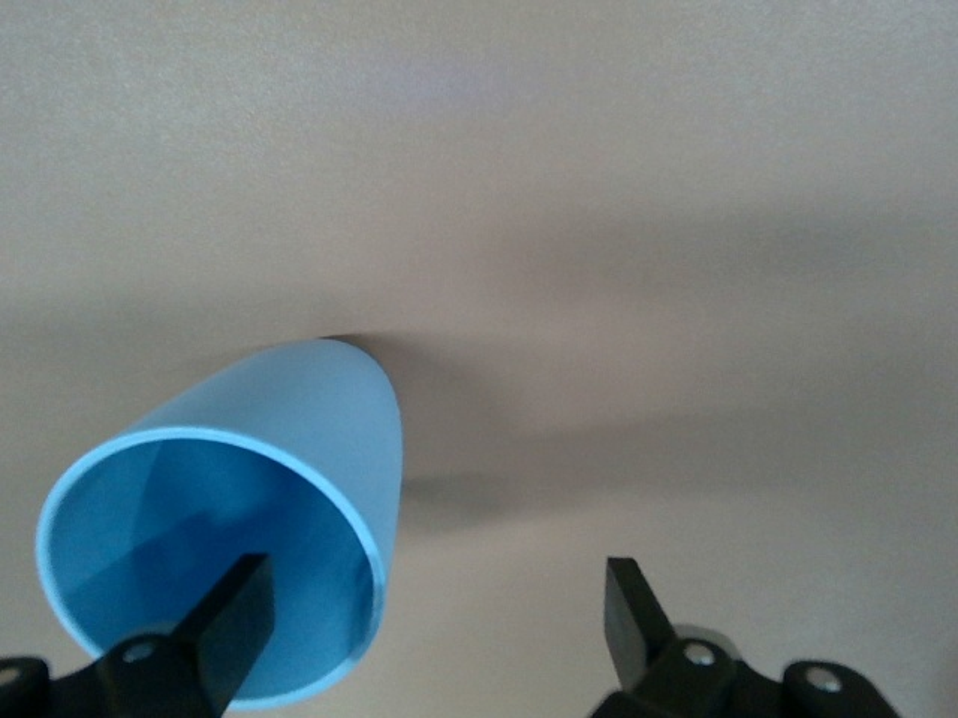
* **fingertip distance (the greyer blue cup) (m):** 0.082
